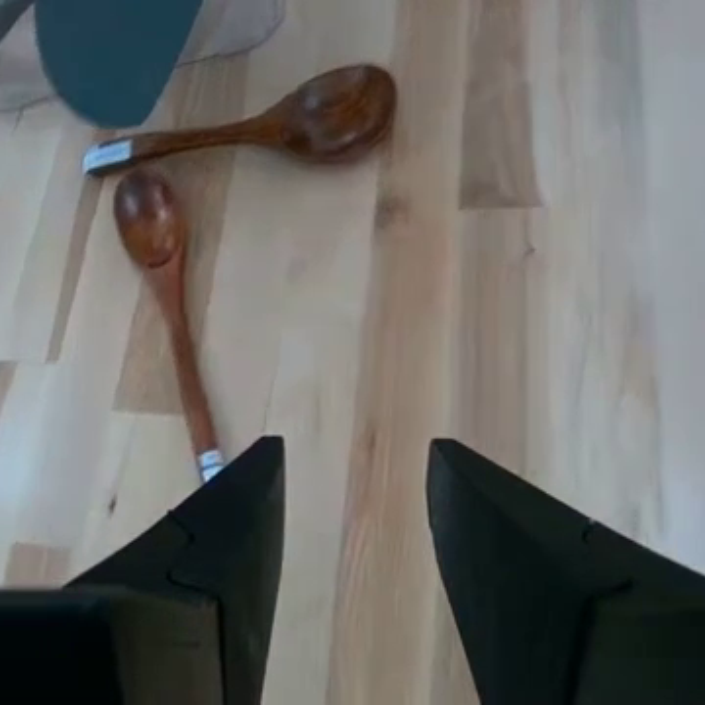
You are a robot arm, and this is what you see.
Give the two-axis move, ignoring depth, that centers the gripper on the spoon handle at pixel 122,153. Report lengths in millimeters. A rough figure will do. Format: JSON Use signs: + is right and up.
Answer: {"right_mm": -119, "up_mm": 35}
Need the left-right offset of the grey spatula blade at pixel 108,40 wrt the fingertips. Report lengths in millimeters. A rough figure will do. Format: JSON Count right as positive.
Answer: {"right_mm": -108}
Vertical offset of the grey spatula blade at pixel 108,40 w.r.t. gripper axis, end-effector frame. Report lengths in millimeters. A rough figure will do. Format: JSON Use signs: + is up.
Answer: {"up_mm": 93}
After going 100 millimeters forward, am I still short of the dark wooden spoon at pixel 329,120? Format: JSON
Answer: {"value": true}
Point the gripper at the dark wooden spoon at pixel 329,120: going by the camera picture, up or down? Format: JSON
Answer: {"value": "up"}
